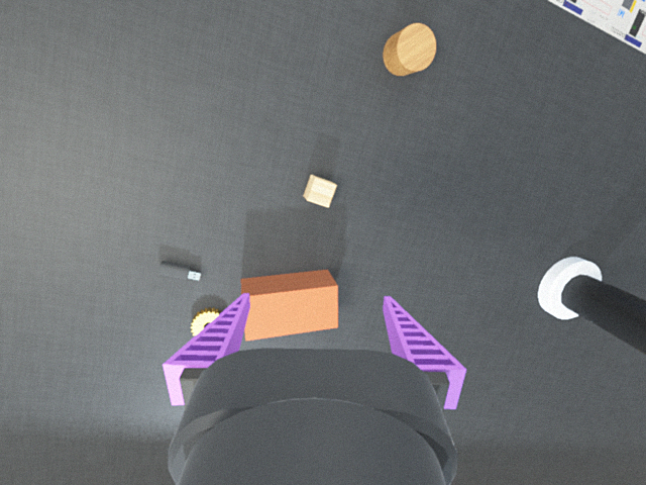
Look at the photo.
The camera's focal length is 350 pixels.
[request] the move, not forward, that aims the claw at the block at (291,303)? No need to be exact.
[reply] Left 3cm, then down 11cm.
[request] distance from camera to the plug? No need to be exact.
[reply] Roughly 36cm.
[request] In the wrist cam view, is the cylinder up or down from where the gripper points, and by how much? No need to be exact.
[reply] Up 13cm.
